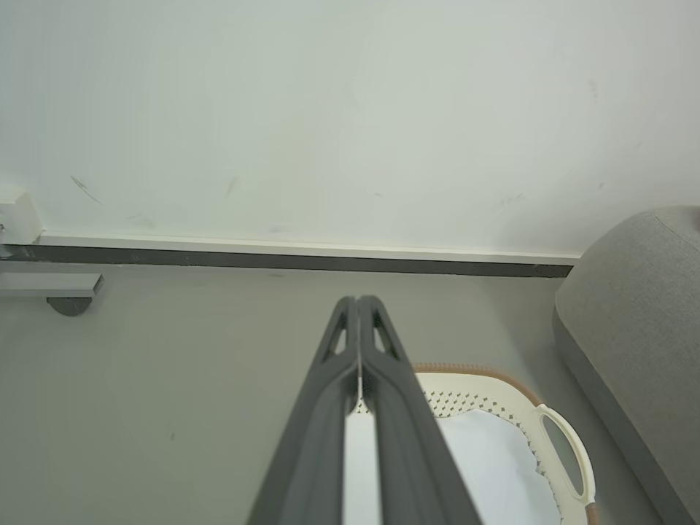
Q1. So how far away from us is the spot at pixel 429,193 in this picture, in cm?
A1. about 73.2 cm

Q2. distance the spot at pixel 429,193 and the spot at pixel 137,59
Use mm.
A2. about 549 mm

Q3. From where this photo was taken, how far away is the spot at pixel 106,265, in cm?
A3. about 74.8 cm

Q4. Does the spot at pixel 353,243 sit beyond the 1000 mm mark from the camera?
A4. nope

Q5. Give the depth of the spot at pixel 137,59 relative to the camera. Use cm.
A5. about 53.9 cm

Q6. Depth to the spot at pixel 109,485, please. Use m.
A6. about 0.436 m

